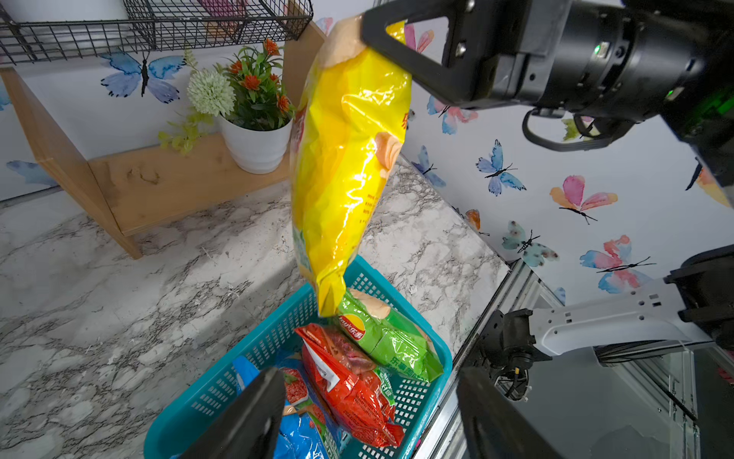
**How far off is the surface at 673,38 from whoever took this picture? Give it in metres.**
0.135 metres

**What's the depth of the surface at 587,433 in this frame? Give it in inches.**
22.5 inches

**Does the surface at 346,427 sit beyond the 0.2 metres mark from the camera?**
Yep

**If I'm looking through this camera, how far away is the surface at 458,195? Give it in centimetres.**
82.5 centimetres

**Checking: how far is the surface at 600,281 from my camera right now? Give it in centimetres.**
65.9 centimetres

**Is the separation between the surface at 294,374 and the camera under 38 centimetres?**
Yep

